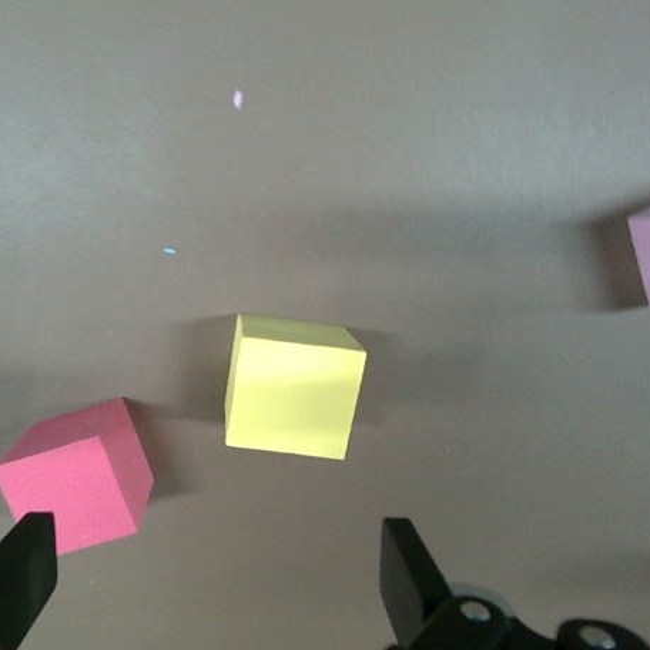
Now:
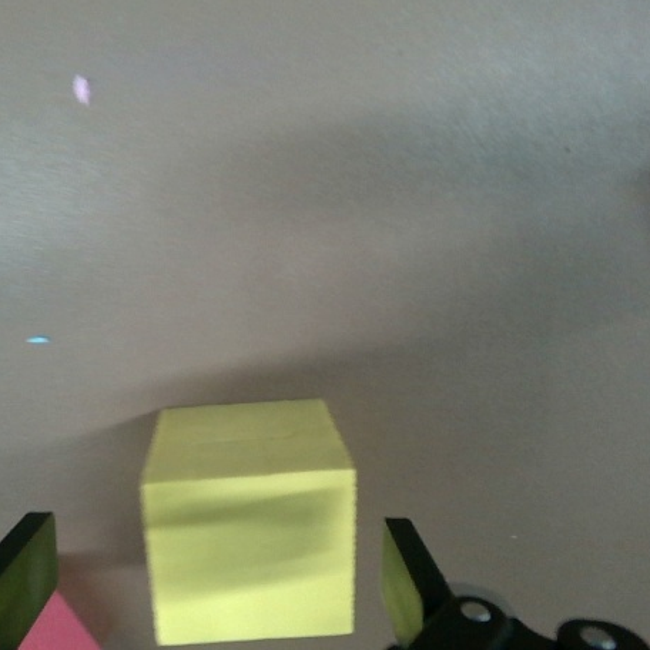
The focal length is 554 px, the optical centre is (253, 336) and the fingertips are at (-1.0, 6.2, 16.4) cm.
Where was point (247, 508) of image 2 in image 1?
[299, 363]
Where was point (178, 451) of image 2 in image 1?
[259, 328]
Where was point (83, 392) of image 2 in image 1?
[191, 291]
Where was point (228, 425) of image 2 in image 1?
[286, 325]
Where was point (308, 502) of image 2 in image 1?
[336, 367]
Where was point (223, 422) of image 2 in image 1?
[282, 324]
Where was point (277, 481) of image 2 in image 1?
[321, 350]
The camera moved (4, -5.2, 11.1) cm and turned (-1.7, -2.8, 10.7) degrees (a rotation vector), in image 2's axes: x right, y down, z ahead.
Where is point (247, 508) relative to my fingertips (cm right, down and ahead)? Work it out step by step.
In image 1: (299, 363)
Lens distortion: small
Corrected for the turn = (299, 363) rotated by (1.7, 2.8, -10.7) degrees = (329, 335)
Disparity in y = 335 − 508 = -173 px
Pixels from centre = 335 − 336 = -1 px
Depth = (focal length × move down − pixels from centre × move ahead) / disparity = (554 × (-5.2) − (-1) × 11.1) / (-173) = (-2880.8 − (-11.1)) / (-173) = -2869.7 / (-173) = 16.6 cm
Right of the camera = (x − centre x) × depth / focal length = (247 − 253) × 16.6 / 554 = -0.2 cm
Down from the camera = (y − centre y) × depth / focal length = (508 − 336) × 16.6 / 554 = 5.2 cm
Offset = (right, down, depth) − fingertips = (-0.2, 5.2, 16.6) − (-1.0, 6.2, 16.4) = (0.8, -1.0, 0.2) cm
Is that point where the fingertips would close? maybe
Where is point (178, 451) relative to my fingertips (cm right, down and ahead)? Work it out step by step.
In image 1: (259, 328)
Lens distortion: small
Corrected for the turn = (259, 328) rotated by (1.7, 2.8, -10.7) degrees = (283, 308)
Disparity in y = 308 − 451 = -143 px
Pixels from centre = 308 − 336 = -28 px
Depth = (focal length × move down − pixels from centre × move ahead) / disparity = (554 × (-5.2) − (-28) × 11.1) / (-143) = (-2880.8 − (-310.8)) / (-143) = -2570 / (-143) = 18.0 cm
Right of the camera = (x − centre x) × depth / focal length = (178 − 253) × 18.0 / 554 = -2.4 cm
Down from the camera = (y − centre y) × depth / focal length = (451 − 336) × 18.0 / 554 = 3.7 cm
Offset = (right, down, depth) − fingertips = (-2.4, 3.7, 18.0) − (-1.0, 6.2, 16.4) = (-1.4, -2.5, 1.6) cm
Is that point where the fingertips would close? no
